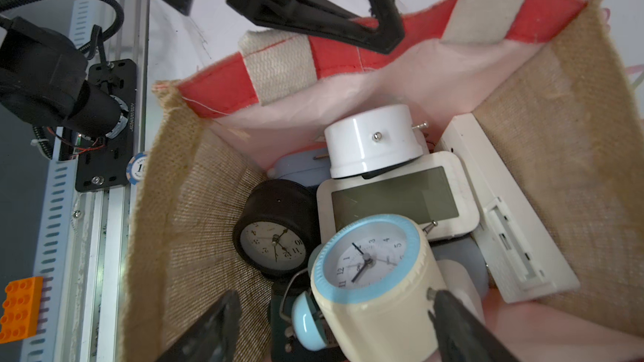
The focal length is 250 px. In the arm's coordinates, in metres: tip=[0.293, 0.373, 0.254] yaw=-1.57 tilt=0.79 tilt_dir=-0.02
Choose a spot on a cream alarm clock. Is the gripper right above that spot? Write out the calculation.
Cream alarm clock: at (373, 299)
Spot straight below the gripper: (334, 289)
Error right in the picture ≈ 0.021 m
Error up in the picture ≈ -0.002 m
Picture right, in the arm's axes = (cos(yaw), sin(yaw)) = (cos(-1.57), sin(-1.57)) = (0.001, -1.000)
Picture up, in the arm's axes = (-sin(yaw), cos(yaw)) = (1.000, 0.001)
Move = error right × picture right + error up × picture up = 0.021 × (0.001, -1.000) + (-0.002) × (1.000, 0.001) = (-0.002, -0.021) m
Target = tip + move = (0.293, 0.373) + (-0.002, -0.021) = (0.291, 0.352) m
Length of the move = √((-0.002)² + (-0.021)²) = 0.021 m
Lined up (within 0.02 m)? 0.021 ≥ 0.02, so no
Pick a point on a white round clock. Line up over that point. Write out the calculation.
White round clock: at (373, 141)
Spot straight below the gripper: (334, 289)
Error right in the picture ≈ 0.029 m
Error up in the picture ≈ 0.097 m
Picture right, in the arm's axes = (cos(yaw), sin(yaw)) = (cos(-1.57), sin(-1.57)) = (0.001, -1.000)
Picture up, in the arm's axes = (-sin(yaw), cos(yaw)) = (1.000, 0.001)
Move = error right × picture right + error up × picture up = 0.029 × (0.001, -1.000) + 0.097 × (1.000, 0.001) = (0.097, -0.029) m
Target = tip + move = (0.293, 0.373) + (0.097, -0.029) = (0.390, 0.344) m
Length of the move = √(0.097² + (-0.029)²) = 0.101 m
Already lined up (within 0.02 m)? 0.101 ≥ 0.02, so no
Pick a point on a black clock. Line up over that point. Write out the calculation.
Black clock: at (275, 239)
Spot straight below the gripper: (334, 289)
Error right in the picture ≈ -0.056 m
Error up in the picture ≈ 0.031 m
Picture right, in the arm's axes = (cos(yaw), sin(yaw)) = (cos(-1.57), sin(-1.57)) = (0.001, -1.000)
Picture up, in the arm's axes = (-sin(yaw), cos(yaw)) = (1.000, 0.001)
Move = error right × picture right + error up × picture up = -0.056 × (0.001, -1.000) + 0.031 × (1.000, 0.001) = (0.031, 0.056) m
Target = tip + move = (0.293, 0.373) + (0.031, 0.056) = (0.324, 0.429) m
Length of the move = √(0.031² + 0.056²) = 0.064 m
Already lined up (within 0.02 m)? 0.064 ≥ 0.02, so no
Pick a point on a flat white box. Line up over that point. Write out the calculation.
Flat white box: at (508, 213)
Spot straight below the gripper: (334, 289)
Error right in the picture ≈ 0.139 m
Error up in the picture ≈ 0.050 m
Picture right, in the arm's axes = (cos(yaw), sin(yaw)) = (cos(-1.57), sin(-1.57)) = (0.001, -1.000)
Picture up, in the arm's axes = (-sin(yaw), cos(yaw)) = (1.000, 0.001)
Move = error right × picture right + error up × picture up = 0.139 × (0.001, -1.000) + 0.050 × (1.000, 0.001) = (0.050, -0.139) m
Target = tip + move = (0.293, 0.373) + (0.050, -0.139) = (0.343, 0.234) m
Length of the move = √(0.050² + (-0.139)²) = 0.148 m
Already lined up (within 0.02 m)? 0.148 ≥ 0.02, so no
